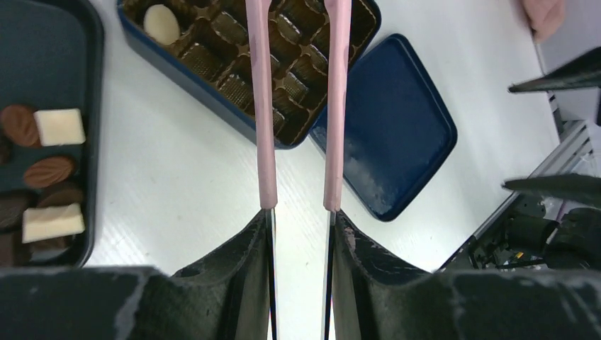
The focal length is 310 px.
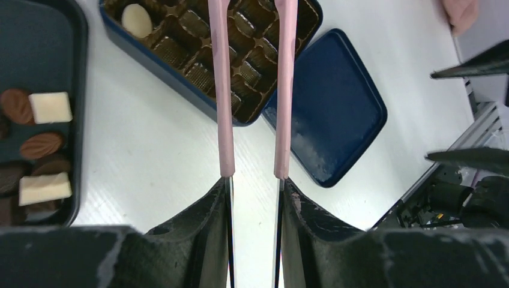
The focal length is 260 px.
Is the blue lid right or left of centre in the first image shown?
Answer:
Right.
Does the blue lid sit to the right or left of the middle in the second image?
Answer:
Right.
